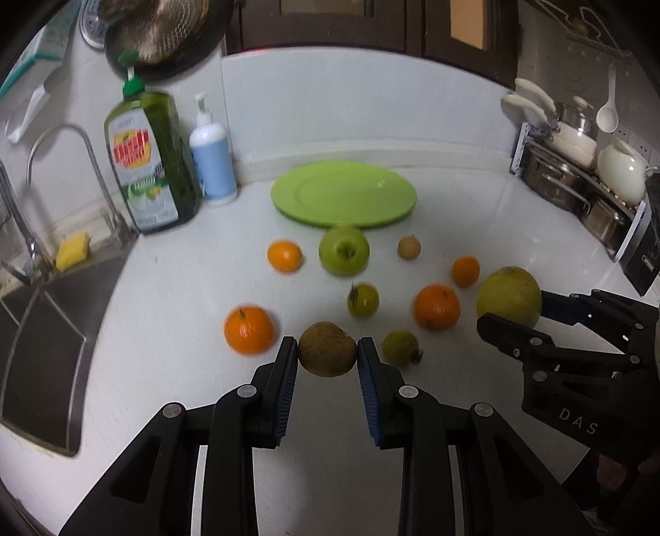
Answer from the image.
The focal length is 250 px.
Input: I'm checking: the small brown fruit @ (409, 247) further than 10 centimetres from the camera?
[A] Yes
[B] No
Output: A
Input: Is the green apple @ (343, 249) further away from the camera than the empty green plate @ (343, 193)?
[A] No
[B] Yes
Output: A
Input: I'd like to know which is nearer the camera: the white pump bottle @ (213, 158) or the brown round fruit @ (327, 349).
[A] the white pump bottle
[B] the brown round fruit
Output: B
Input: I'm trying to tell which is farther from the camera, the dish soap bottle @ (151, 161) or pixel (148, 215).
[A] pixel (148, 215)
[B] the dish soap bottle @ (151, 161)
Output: A
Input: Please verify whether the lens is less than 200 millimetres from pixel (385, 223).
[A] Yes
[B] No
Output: B
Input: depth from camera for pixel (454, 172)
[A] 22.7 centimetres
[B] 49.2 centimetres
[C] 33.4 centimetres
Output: B
